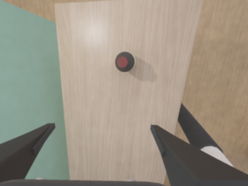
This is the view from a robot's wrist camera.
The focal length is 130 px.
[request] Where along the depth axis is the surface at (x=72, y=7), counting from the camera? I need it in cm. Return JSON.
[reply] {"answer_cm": 47.6}
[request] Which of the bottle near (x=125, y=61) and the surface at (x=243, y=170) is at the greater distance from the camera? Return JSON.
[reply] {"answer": "surface at (x=243, y=170)"}
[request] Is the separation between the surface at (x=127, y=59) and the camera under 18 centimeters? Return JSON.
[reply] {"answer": false}
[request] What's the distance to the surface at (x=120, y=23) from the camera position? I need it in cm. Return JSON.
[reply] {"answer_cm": 46.6}
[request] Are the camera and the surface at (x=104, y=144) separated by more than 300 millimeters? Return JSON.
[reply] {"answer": true}
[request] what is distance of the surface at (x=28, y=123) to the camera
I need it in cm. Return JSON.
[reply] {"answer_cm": 62.9}
